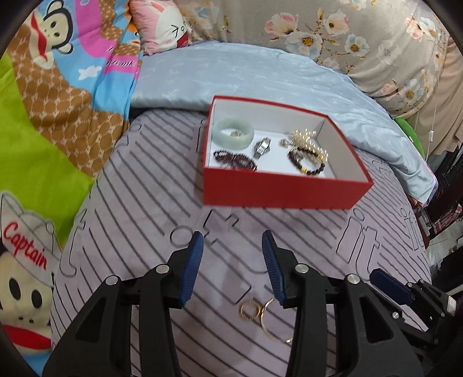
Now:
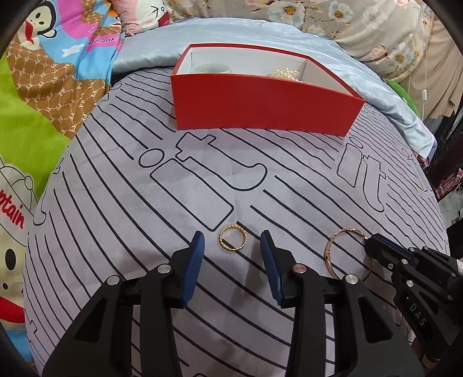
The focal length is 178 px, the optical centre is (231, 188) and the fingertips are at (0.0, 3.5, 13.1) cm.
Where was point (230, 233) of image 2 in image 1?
[247, 307]
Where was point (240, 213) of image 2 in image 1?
[255, 292]
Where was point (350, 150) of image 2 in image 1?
[352, 225]
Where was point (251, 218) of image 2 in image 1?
[263, 295]
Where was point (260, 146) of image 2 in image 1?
[275, 229]
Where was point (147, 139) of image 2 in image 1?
[175, 214]
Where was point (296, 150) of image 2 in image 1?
[306, 232]
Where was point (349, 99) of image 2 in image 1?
[360, 184]
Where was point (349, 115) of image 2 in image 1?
[357, 195]
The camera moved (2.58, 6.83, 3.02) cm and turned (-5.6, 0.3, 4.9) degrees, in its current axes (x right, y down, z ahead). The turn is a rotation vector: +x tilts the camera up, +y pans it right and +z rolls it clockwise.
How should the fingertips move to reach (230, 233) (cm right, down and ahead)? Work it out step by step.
In image 1: (247, 307)
Lens distortion: too large to triangulate
Depth by eye: about 13.1 cm
Right of the camera = (x - centre x) * depth / focal length = (230 - 231) * 13.1 / 178 = -0.1 cm
Down from the camera = (y - centre y) * depth / focal length = (233 - 188) * 13.1 / 178 = 3.3 cm
Offset = (right, down, depth) - fingertips = (-0.1, 3.3, 13.1) - (0.0, 3.5, 13.1) = (-0.1, -0.2, 0.0) cm
Would the fingertips close on that exact spot? yes
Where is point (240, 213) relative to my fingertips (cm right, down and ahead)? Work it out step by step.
In image 1: (255, 292)
Lens distortion: too large to triangulate
Depth by eye: about 14.0 cm
Right of the camera = (x - centre x) * depth / focal length = (240 - 231) * 14.0 / 178 = 0.7 cm
Down from the camera = (y - centre y) * depth / focal length = (213 - 188) * 14.0 / 178 = 2.0 cm
Offset = (right, down, depth) - fingertips = (0.7, 2.0, 14.0) - (0.0, 3.5, 13.1) = (0.7, -1.5, 0.9) cm
Would the fingertips close on that exact spot? maybe
